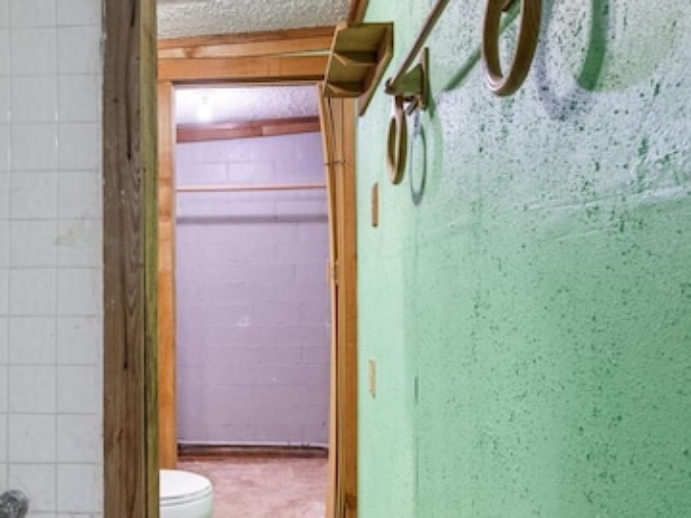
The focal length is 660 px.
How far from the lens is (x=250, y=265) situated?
4401 millimetres

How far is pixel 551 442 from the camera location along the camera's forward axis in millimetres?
819

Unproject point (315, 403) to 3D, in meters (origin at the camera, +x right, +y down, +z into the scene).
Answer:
(-0.21, 0.97, 4.36)

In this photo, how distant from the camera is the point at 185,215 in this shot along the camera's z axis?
435cm

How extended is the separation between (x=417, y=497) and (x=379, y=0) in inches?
59.3

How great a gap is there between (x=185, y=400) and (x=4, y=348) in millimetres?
3185

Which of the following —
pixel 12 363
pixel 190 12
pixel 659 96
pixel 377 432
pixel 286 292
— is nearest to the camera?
pixel 659 96

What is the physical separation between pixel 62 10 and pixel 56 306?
600 mm

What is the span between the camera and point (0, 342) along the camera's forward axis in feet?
4.08

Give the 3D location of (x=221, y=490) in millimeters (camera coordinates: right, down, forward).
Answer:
(-699, 1306, 3576)

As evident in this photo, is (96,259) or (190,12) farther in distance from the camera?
(190,12)

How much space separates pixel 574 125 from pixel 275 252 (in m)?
3.71

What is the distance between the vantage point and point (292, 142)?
4.46 m

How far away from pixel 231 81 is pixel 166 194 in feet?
1.90

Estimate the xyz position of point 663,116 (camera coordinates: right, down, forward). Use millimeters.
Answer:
(262, -118, 613)

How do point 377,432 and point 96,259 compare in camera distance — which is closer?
point 96,259

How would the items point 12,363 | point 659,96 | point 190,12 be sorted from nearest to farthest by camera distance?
1. point 659,96
2. point 12,363
3. point 190,12

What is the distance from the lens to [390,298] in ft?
6.38

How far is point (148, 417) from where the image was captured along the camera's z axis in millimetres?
1297

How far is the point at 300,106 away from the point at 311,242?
88cm

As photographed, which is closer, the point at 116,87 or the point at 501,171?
the point at 501,171

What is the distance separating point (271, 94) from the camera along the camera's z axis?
12.8 feet

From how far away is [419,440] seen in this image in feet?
4.95
